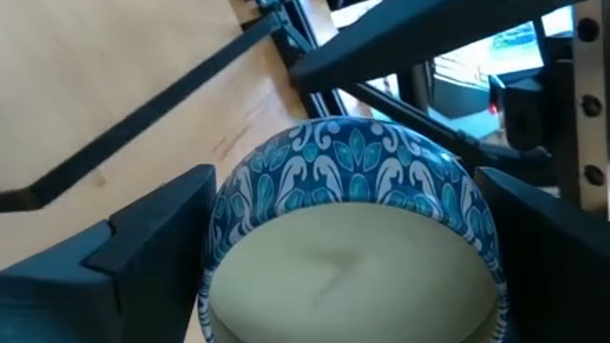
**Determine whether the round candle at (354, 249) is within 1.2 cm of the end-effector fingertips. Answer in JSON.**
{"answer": false}

